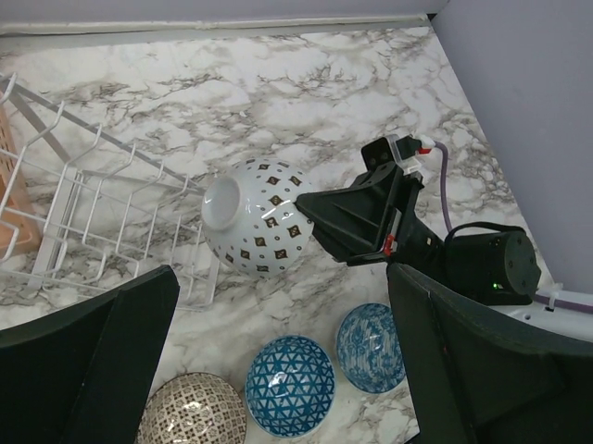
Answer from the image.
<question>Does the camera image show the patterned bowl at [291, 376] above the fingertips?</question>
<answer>no</answer>
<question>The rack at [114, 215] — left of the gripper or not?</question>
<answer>yes</answer>
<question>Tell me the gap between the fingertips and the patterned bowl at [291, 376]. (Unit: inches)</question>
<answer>about 12.6 inches</answer>
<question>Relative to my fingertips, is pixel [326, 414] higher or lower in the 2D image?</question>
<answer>lower</answer>
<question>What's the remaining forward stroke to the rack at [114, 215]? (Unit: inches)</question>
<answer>about 9.3 inches</answer>
